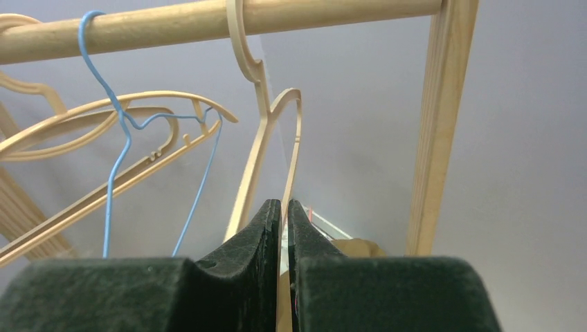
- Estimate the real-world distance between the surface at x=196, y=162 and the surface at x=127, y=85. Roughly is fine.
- 21 centimeters.
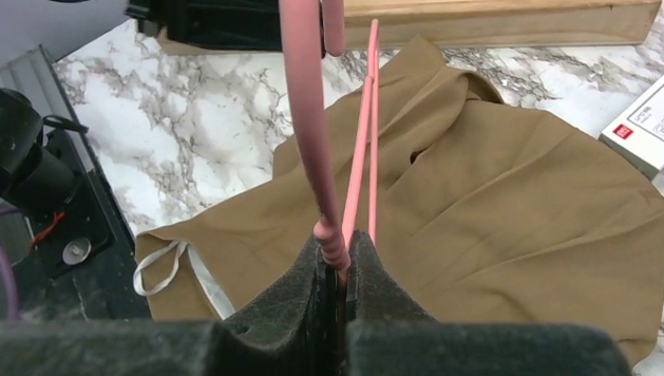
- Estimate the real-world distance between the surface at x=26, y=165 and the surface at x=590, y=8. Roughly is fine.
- 57 centimeters.
